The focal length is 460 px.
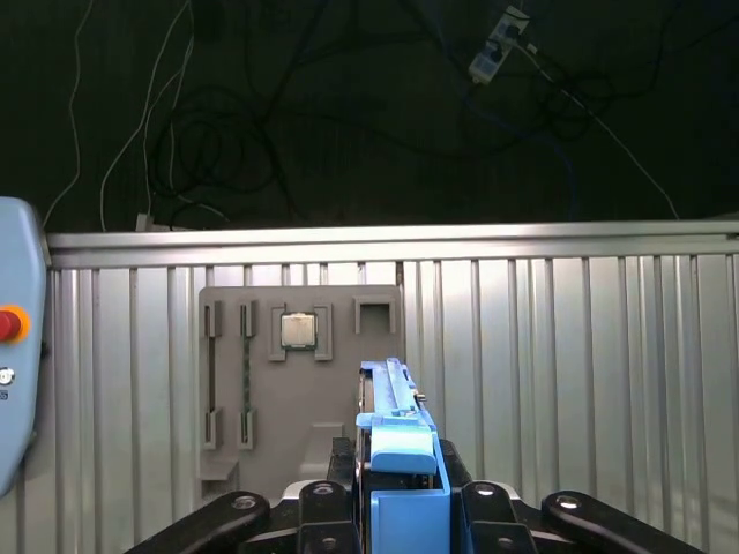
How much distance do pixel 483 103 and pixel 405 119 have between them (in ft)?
0.77

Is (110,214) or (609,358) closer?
(609,358)

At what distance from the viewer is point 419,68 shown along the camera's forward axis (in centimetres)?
133.0

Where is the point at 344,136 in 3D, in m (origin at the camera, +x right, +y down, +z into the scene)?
(-0.072, -0.425, 1.324)

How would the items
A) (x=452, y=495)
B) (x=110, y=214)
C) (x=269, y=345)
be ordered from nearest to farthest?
(x=452, y=495)
(x=269, y=345)
(x=110, y=214)

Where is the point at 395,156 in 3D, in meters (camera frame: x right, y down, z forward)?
(0.075, -0.368, 1.327)

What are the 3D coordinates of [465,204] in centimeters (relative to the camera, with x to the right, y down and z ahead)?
(28.1, -22.8, 133.2)

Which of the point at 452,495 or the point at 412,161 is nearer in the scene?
the point at 452,495

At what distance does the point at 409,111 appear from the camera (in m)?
1.33

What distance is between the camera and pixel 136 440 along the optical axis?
1.551 feet

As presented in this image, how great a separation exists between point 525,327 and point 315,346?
0.22 metres

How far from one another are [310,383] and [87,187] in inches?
47.43

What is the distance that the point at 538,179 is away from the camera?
134.2cm

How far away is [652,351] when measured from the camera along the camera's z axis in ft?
1.60

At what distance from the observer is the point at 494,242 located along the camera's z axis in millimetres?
489

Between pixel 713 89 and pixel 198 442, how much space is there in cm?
168.6

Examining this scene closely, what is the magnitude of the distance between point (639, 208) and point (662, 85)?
1.242ft

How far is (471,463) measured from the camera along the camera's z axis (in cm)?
48.0

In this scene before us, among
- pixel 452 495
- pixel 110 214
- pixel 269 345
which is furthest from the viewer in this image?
pixel 110 214

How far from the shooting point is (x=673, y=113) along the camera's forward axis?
1.36 m

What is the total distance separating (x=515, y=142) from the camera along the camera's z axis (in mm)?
1340

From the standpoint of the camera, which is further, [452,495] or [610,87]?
[610,87]

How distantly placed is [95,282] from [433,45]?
1.20 meters
